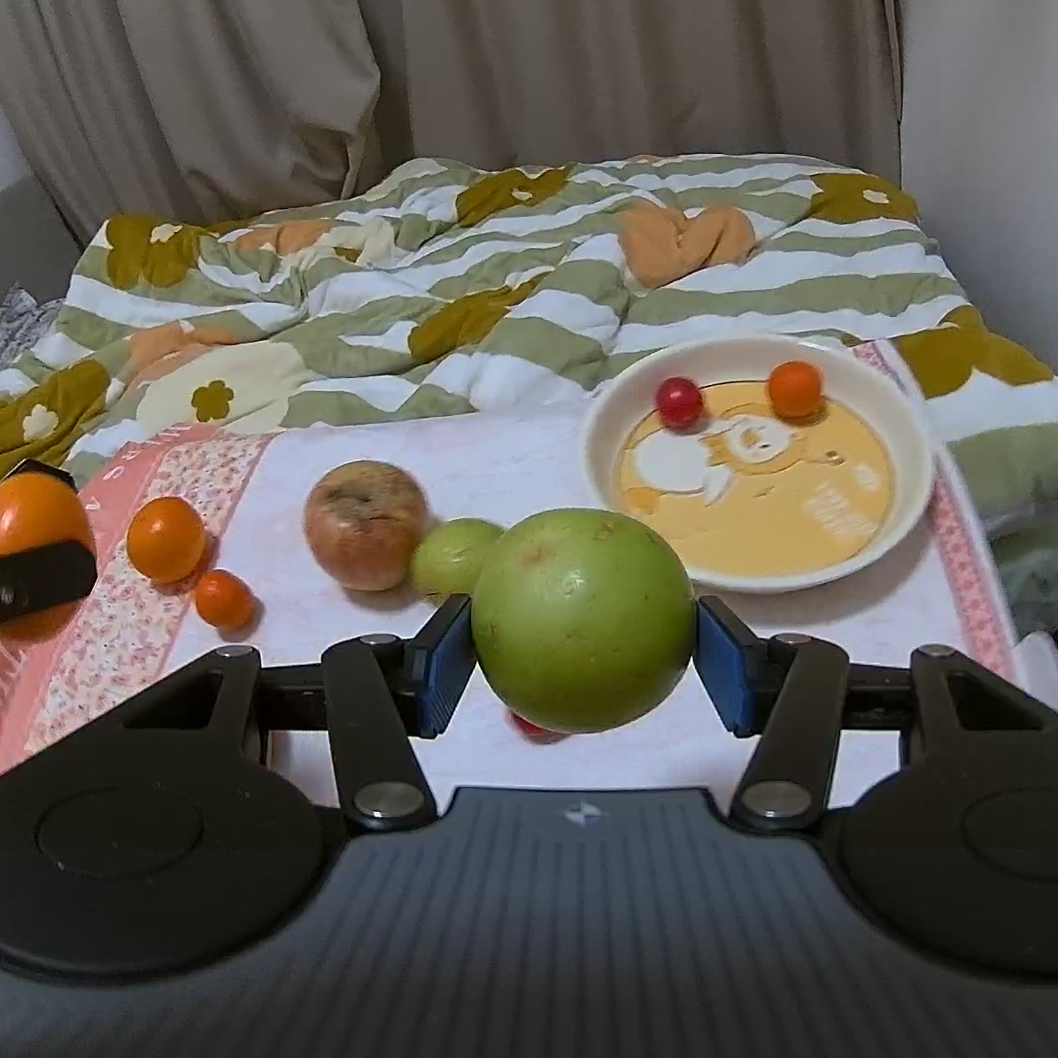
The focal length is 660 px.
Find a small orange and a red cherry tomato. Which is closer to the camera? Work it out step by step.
Small orange: at (165, 540), depth ≈ 36.0 cm
Red cherry tomato: at (676, 400), depth ≈ 39.8 cm
Depths: 36.0 < 39.8
Closer: small orange
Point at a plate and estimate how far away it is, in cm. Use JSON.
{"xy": [859, 520], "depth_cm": 33.6}
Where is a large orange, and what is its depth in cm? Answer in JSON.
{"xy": [27, 512], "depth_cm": 14.6}
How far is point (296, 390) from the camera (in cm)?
84.0
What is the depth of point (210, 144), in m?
1.239
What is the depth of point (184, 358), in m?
0.900
